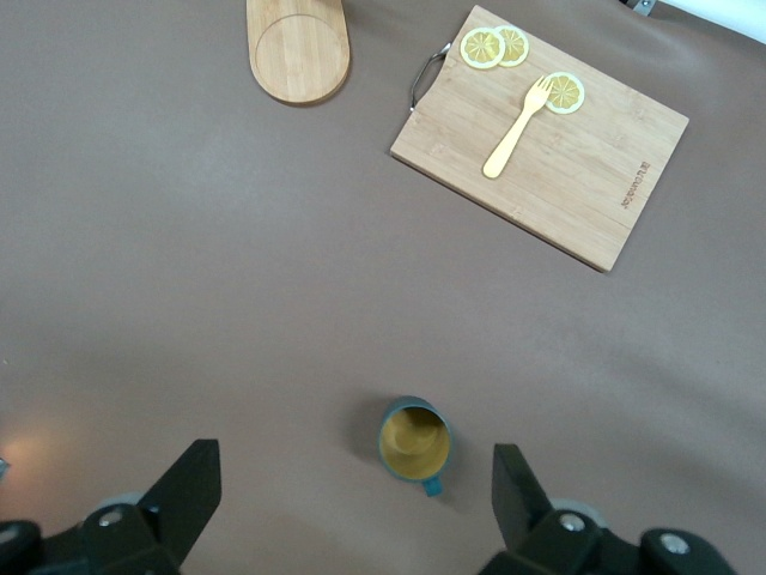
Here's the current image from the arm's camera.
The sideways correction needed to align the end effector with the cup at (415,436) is 4.5 cm to the right.
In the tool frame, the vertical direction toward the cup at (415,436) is down.
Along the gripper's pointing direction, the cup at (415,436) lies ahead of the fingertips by 38.5 cm.
